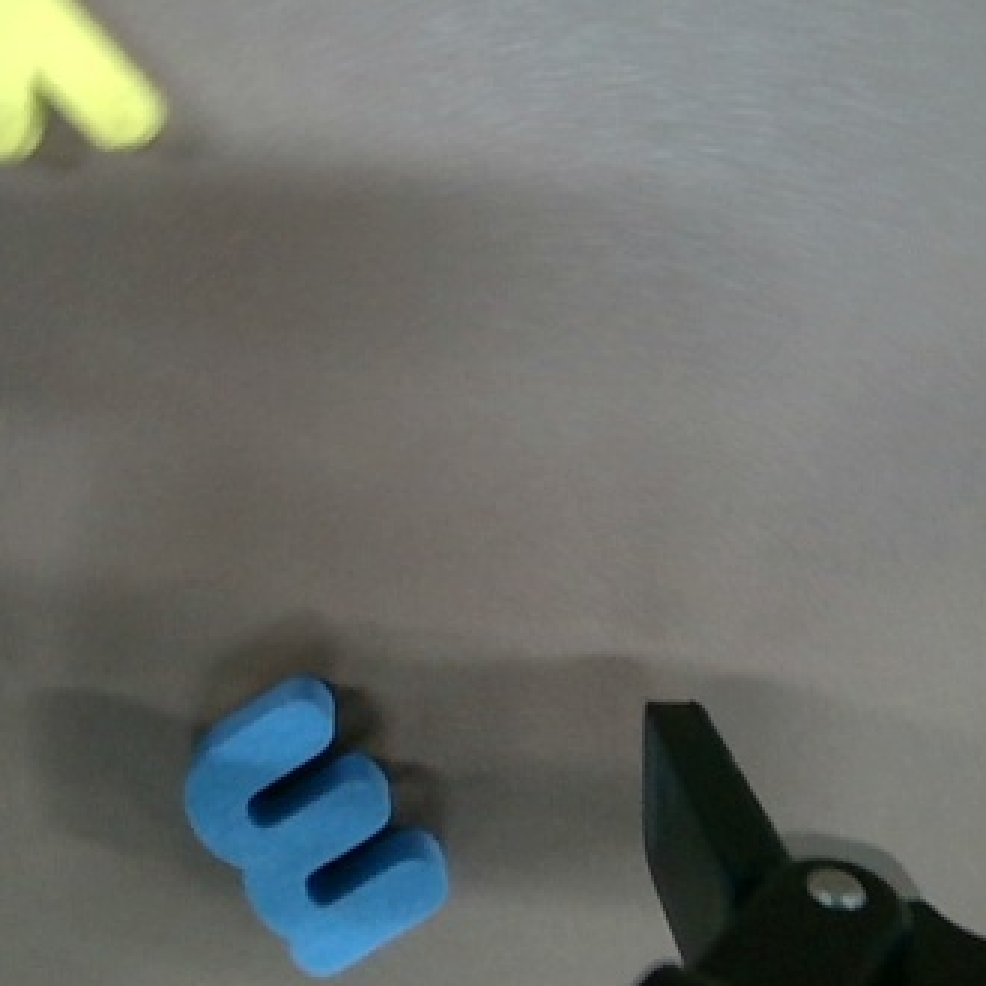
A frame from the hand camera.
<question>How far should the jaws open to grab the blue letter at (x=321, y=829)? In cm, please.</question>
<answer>2.5</answer>
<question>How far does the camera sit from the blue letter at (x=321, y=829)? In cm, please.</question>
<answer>15.2</answer>
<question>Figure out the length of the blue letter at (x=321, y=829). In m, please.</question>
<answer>0.037</answer>
